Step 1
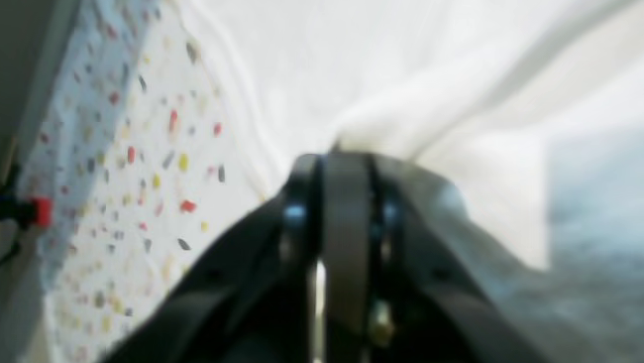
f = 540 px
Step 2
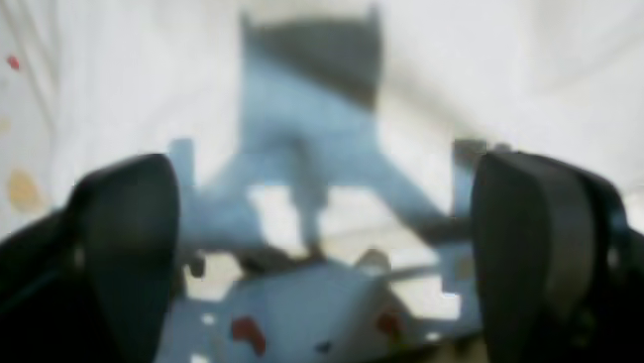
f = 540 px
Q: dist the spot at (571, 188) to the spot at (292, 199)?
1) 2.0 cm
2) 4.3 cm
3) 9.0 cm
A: 3) 9.0 cm
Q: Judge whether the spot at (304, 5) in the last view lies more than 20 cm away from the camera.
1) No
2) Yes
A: 1) No
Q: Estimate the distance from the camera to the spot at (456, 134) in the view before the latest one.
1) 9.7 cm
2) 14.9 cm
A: 2) 14.9 cm
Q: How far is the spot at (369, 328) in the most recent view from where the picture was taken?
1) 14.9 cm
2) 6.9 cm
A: 1) 14.9 cm
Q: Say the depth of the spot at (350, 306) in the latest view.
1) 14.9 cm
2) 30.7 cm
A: 1) 14.9 cm
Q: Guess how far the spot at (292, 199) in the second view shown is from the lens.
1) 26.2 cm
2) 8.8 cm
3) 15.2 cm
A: 3) 15.2 cm
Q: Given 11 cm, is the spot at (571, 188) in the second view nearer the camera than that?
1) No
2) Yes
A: 2) Yes
